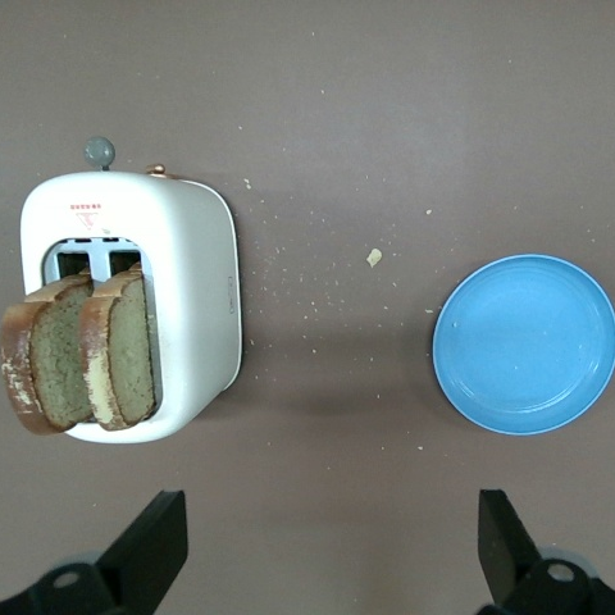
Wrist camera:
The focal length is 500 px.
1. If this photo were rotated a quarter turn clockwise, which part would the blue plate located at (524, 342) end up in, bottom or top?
bottom
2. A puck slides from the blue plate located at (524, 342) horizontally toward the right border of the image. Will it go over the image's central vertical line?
no
